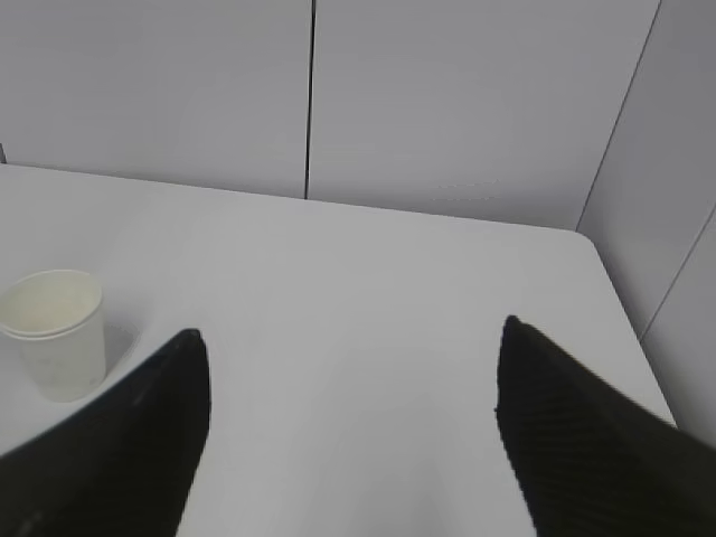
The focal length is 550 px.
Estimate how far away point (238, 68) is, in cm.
65.9
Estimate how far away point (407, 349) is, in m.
0.526
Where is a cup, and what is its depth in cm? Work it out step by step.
Pixel: (59, 333)
Endpoints: (45, 271), (65, 401)
Apparent span = √((65 - 45)² + (401 - 271)²) = 132 px
Actual span ≈ 10.6 cm
Distance from the camera = focal length · actual span / apparent span = 550 · 10.6 / 132 = 44.2 cm
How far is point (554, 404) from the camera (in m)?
0.093
